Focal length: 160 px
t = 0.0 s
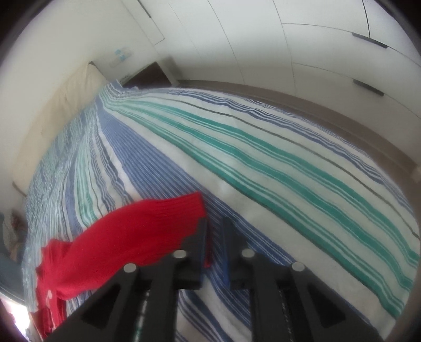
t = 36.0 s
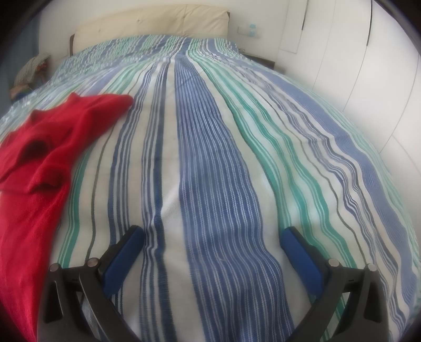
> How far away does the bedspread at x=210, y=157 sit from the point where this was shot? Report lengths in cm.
About 13.4 centimeters.
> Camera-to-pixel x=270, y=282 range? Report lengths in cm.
About 7.6 centimeters.
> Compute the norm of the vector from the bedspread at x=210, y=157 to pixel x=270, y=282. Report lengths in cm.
About 10.4 centimeters.
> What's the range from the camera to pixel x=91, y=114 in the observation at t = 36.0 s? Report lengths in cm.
About 12.3 centimeters.
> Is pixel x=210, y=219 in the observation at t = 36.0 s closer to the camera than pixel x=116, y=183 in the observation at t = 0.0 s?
Yes.
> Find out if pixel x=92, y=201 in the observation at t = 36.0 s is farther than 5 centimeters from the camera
Yes.
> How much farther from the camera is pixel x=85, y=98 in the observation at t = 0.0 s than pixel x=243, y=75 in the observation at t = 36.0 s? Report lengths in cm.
70.3 centimeters.
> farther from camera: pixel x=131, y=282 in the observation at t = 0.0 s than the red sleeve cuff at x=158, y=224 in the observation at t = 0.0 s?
No.
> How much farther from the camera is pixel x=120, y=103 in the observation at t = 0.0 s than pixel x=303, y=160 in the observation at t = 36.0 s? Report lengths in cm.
30.5 centimeters.
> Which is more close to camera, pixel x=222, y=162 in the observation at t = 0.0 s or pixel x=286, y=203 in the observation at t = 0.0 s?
Pixel x=286, y=203 in the observation at t = 0.0 s.
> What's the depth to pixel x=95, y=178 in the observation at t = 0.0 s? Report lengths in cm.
About 24.3 centimeters.
